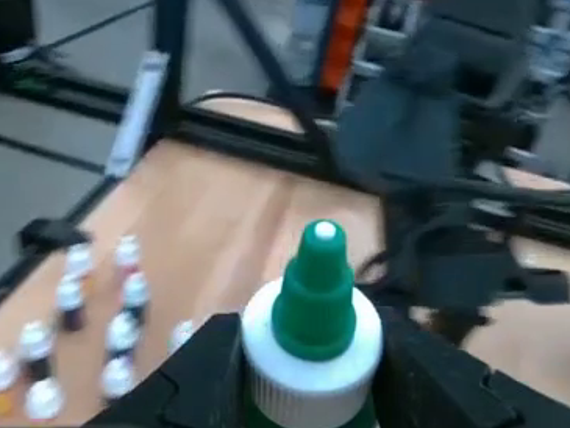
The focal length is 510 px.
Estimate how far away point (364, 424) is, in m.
0.097
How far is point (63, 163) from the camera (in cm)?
198.1
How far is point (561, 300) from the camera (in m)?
0.319
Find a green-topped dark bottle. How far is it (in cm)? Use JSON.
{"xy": [311, 338], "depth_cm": 8.3}
